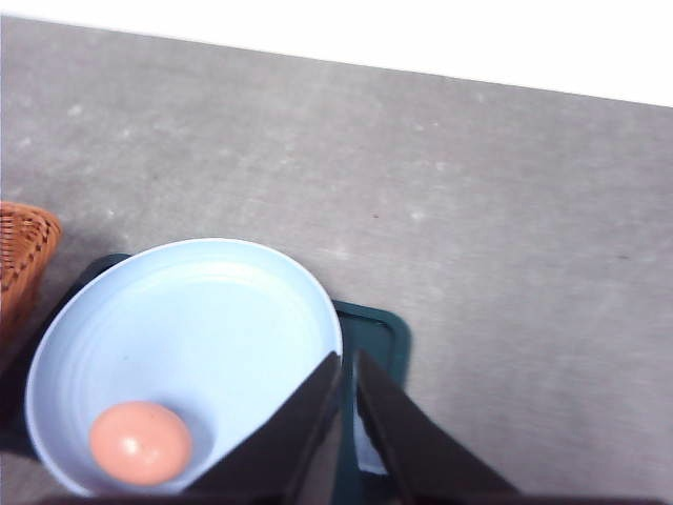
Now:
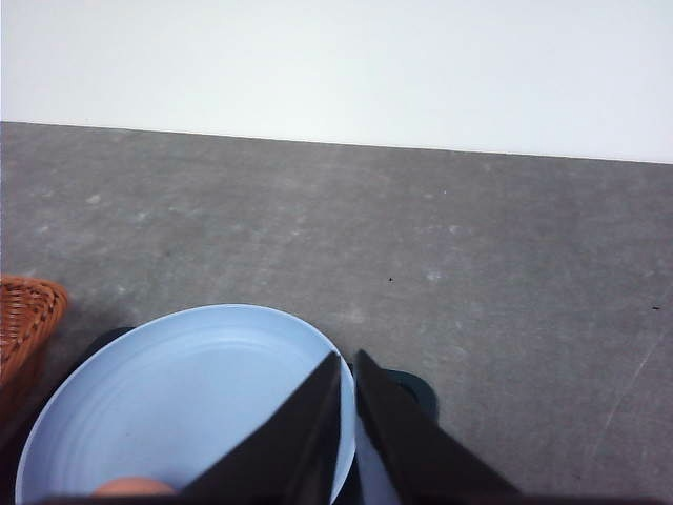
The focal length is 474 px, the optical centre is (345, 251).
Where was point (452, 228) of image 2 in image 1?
[440, 165]
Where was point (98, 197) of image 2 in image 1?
[79, 108]
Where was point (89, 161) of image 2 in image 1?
[66, 66]
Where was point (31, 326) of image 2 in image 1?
[27, 255]
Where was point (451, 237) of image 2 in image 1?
[438, 174]
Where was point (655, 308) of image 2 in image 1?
[623, 257]
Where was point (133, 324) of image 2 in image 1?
[124, 250]
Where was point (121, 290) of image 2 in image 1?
[110, 214]
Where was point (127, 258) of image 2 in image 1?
[114, 179]
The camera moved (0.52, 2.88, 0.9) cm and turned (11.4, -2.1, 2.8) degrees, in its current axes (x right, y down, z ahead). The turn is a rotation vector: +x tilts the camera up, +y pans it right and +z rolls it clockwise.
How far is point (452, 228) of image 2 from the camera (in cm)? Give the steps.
In image 1: (440, 165)
Lens distortion: small
Without the rotation = (440, 165) rotated by (-11.4, 2.1, -2.8) degrees = (454, 255)
Shift in y = 255 - 228 = 27 px
Pixels from centre = 255 - 251 = 4 px
Depth = (focal length * move down - pixels from centre * move ahead) / shift = (474 * 2.88 - 4 * 0.9) / 27 = (1365.12 - 3.6) / 27 = 1361.52 / 27 = 50.4 cm
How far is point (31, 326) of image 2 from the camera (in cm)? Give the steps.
In image 1: (27, 255)
Lens distortion: small
Without the rotation = (27, 255) rotated by (-11.4, 2.1, -2.8) degrees = (47, 365)
Shift in y = 365 - 326 = 39 px
Pixels from centre = 365 - 251 = 114 px
Depth = (focal length * move down - pixels from centre * move ahead) / shift = (474 * 2.88 - 114 * 0.9) / 39 = (1365.12 - 102.6) / 39 = 1262.52 / 39 = 32.4 cm
